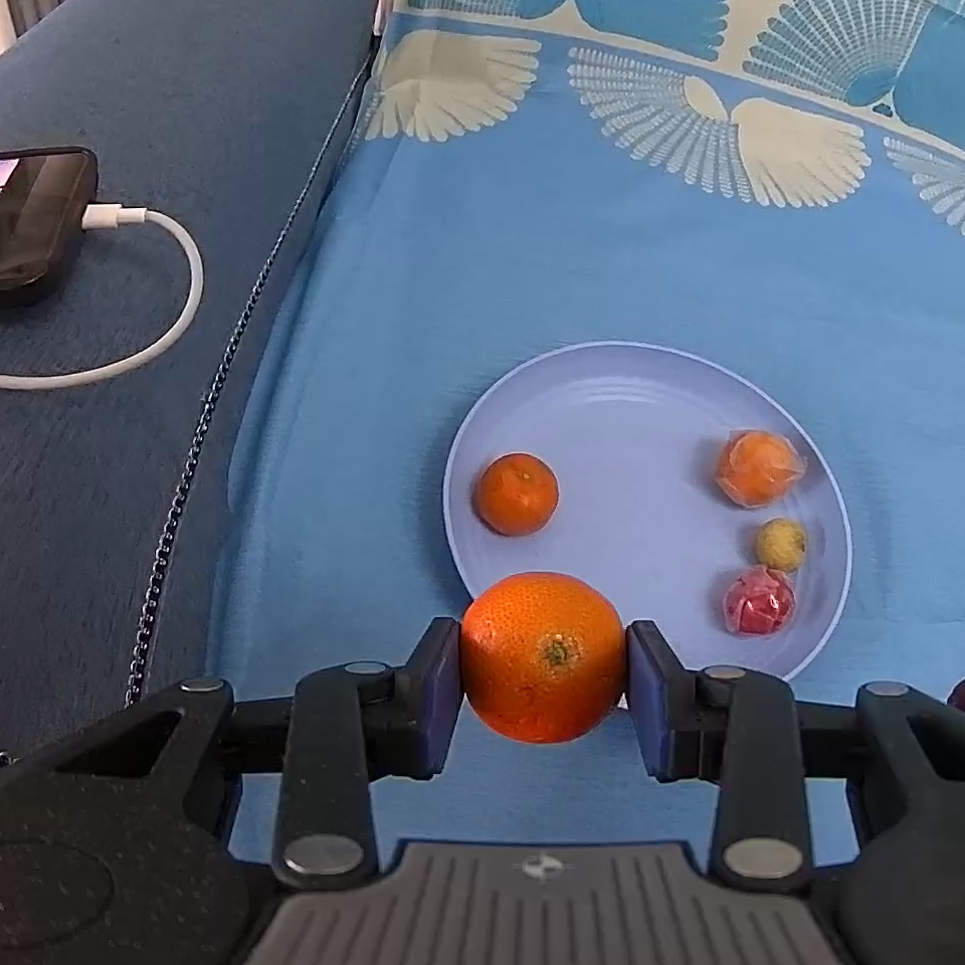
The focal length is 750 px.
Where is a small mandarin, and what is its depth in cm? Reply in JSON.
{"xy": [514, 494], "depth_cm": 33.4}
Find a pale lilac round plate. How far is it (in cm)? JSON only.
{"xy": [628, 387], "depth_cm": 40.0}
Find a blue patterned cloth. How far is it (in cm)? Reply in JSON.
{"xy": [920, 267], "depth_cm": 52.8}
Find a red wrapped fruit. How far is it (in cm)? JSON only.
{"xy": [759, 602], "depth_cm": 32.6}
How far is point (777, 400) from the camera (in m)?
0.430
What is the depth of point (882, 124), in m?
0.611
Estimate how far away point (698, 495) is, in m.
0.375
